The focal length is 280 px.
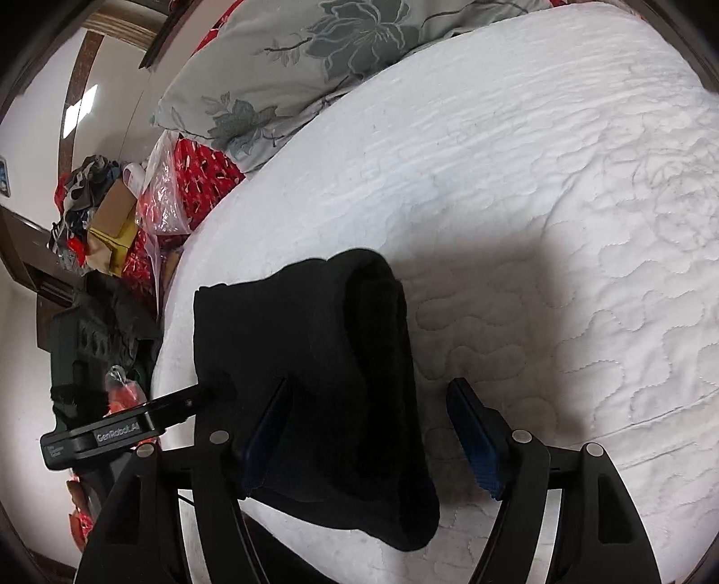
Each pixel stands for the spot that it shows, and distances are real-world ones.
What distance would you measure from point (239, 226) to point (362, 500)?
1.166 feet

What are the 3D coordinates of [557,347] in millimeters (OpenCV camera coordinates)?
(76, 15, 90)

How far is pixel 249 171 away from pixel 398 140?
37.5 centimetres

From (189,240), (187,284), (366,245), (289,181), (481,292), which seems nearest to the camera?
(481,292)

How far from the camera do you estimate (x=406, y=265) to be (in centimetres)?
14.8

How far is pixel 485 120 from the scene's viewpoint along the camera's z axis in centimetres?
13.9

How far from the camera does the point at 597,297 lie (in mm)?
83

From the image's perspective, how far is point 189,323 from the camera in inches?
14.02

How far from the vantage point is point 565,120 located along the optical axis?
0.102 m

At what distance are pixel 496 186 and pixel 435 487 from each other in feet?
0.503

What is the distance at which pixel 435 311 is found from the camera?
0.130m

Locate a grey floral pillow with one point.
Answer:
(315, 59)

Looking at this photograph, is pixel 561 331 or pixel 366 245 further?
pixel 366 245

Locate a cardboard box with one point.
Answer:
(113, 211)

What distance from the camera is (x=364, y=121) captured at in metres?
0.229

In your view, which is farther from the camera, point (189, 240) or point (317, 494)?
point (189, 240)

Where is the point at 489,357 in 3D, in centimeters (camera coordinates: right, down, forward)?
(5.2, 2.0, 10.8)

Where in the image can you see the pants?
(306, 342)

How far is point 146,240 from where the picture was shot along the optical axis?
2.161 ft
